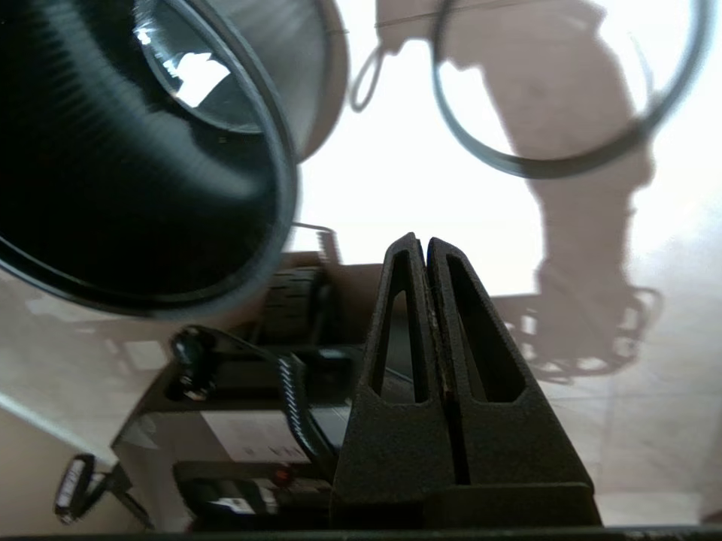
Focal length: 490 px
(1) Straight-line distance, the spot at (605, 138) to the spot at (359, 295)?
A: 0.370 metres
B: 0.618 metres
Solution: A
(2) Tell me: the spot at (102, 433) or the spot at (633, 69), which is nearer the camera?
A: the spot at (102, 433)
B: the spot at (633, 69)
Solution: B
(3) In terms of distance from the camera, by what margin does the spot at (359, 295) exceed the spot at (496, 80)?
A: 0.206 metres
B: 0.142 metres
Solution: A
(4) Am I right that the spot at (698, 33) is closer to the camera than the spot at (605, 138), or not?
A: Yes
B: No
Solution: A
